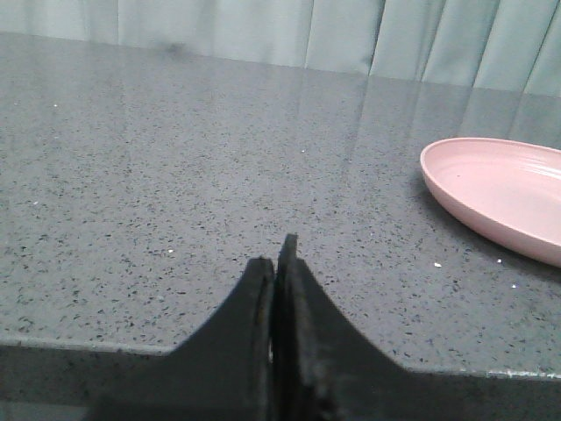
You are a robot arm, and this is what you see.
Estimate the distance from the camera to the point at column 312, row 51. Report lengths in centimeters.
about 73.9 centimeters
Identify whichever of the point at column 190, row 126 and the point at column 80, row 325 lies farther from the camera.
the point at column 190, row 126
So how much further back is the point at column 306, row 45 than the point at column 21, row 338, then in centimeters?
about 55.3 centimeters
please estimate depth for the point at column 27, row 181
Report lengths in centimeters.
about 29.4 centimeters
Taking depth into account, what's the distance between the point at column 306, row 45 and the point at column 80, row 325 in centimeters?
about 63.8 centimeters
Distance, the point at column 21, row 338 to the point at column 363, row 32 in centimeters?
about 68.2 centimeters
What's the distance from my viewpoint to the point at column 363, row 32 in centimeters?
about 72.6 centimeters
